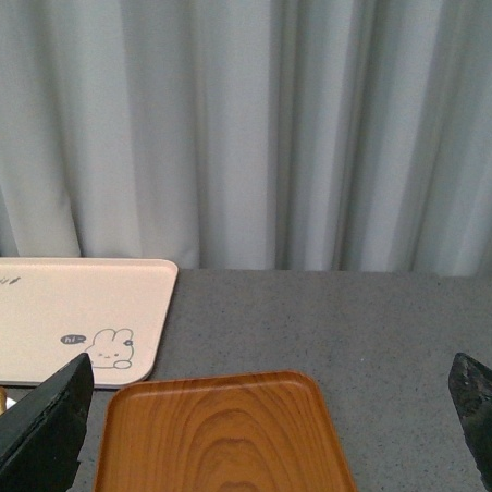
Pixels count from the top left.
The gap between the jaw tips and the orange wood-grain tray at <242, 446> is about 33.3 cm.
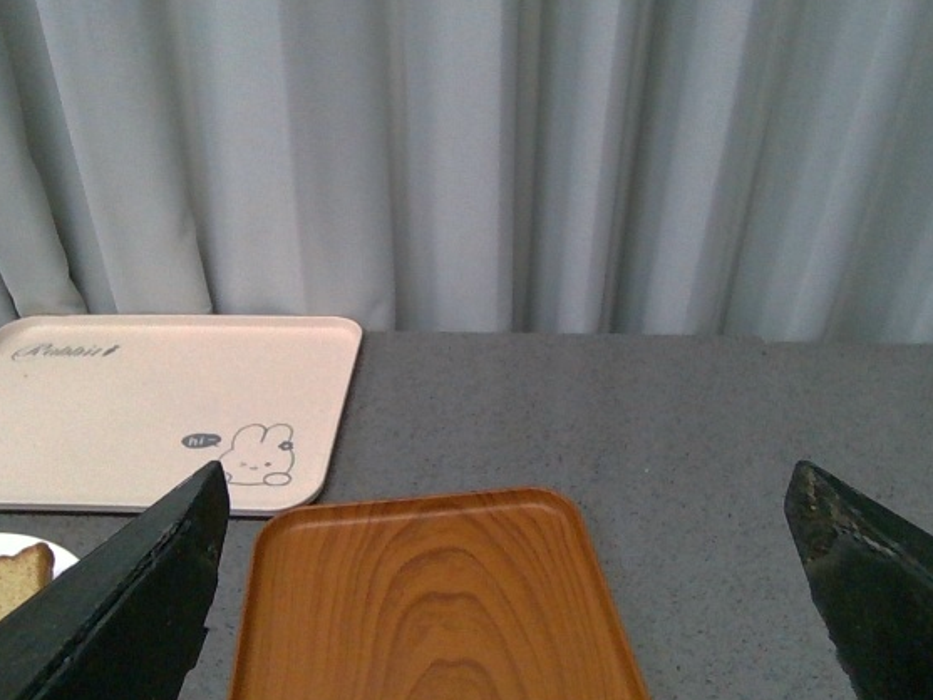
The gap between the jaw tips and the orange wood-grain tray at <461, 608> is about 33.3 cm.
